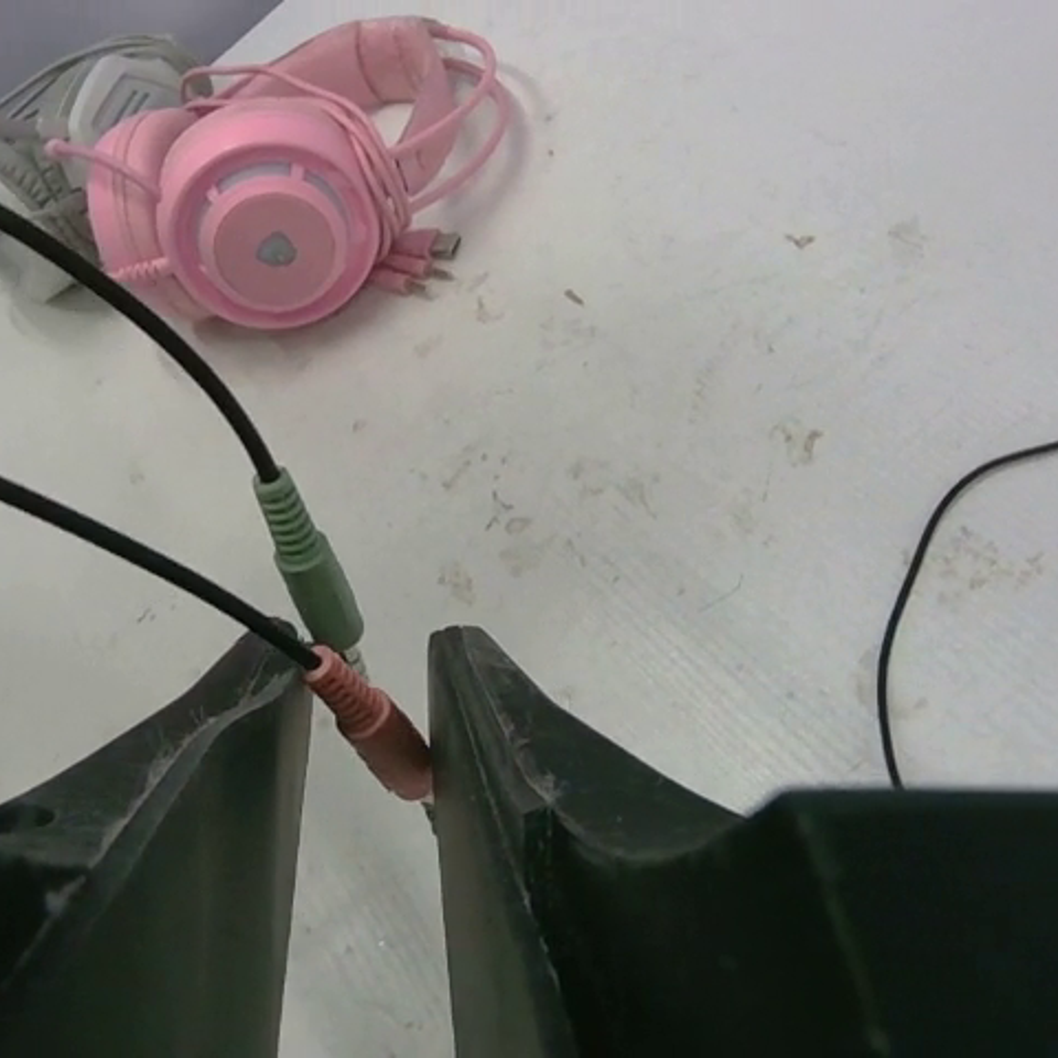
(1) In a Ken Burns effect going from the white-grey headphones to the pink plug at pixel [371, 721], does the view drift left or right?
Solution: right
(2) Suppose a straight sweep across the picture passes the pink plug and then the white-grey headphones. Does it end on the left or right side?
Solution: left
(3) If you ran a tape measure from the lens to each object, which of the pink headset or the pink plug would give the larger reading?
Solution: the pink headset
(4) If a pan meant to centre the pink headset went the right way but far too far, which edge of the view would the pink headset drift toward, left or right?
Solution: right
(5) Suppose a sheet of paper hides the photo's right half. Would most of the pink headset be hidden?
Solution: no
